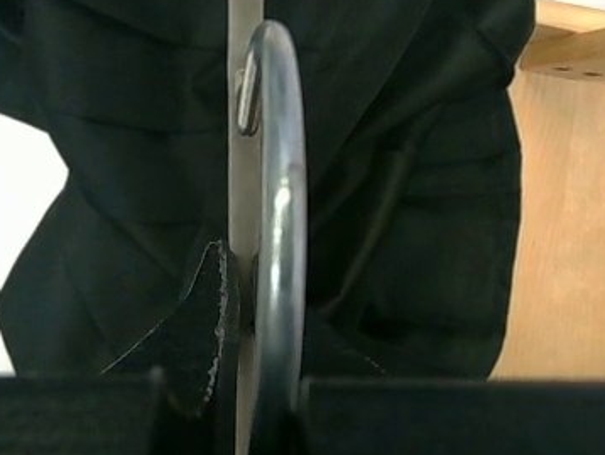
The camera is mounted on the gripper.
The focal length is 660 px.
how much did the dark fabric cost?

i can't tell what the fabric cost from a photo.

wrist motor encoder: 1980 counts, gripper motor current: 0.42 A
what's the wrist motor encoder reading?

the wrist motor encoder reads 1980 counts.

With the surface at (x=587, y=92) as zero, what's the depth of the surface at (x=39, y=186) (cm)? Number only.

-9.4

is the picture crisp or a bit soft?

it's a bit soft, without much fine detail.

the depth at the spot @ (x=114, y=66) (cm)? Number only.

28.4

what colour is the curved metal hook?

the curved hook is silver.

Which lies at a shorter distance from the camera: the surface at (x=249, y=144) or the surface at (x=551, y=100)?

surface at (x=249, y=144)

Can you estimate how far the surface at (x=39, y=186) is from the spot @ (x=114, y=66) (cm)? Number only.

9.3

